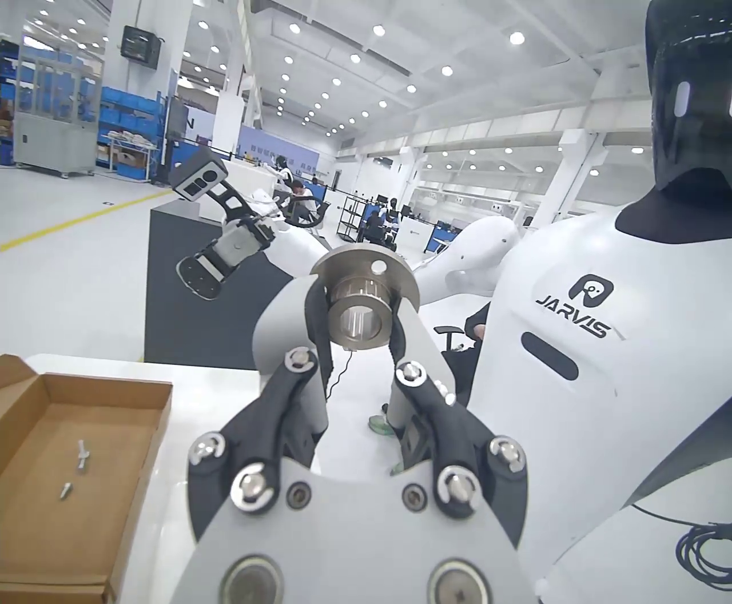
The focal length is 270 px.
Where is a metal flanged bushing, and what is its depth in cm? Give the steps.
Position in the image: (364, 277)
Edge pixels: (354, 243), (383, 344)
Apparent span = sqrt((383 - 354)**2 + (344 - 243)**2) = 105 px
Physical span ~ 5.1 cm
Distance from the camera = focal length * physical span / apparent span = 270 * 5.1 / 105 = 13.1 cm
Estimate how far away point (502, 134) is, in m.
6.372
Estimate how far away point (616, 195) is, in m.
5.151
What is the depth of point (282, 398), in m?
0.080
